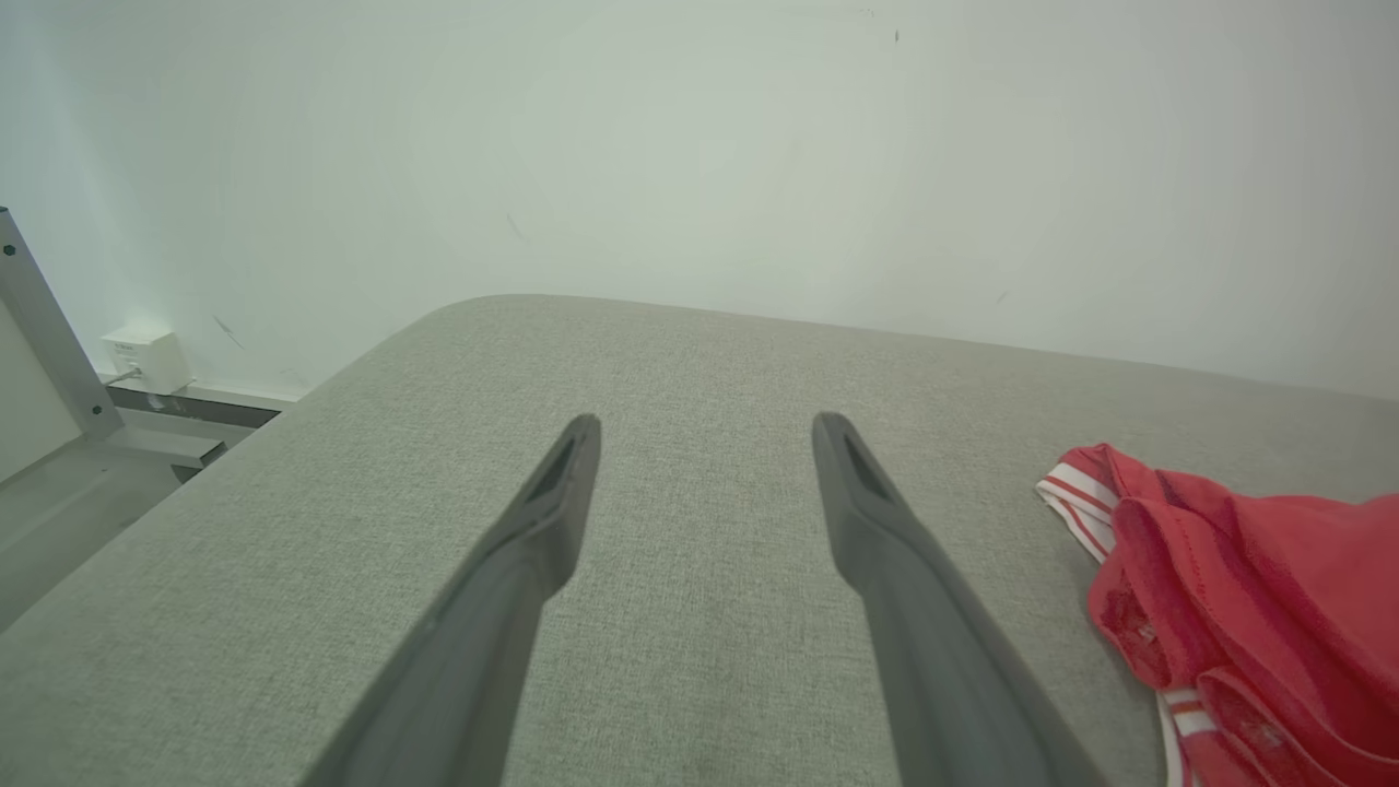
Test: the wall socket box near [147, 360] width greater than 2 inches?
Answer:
yes
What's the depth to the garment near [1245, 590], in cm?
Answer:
Somewhere near 19.3 centimetres.
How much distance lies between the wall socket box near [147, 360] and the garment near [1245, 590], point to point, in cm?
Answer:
Roughly 115.2 centimetres.
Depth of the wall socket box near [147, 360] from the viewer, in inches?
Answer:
Maybe 28.6 inches.
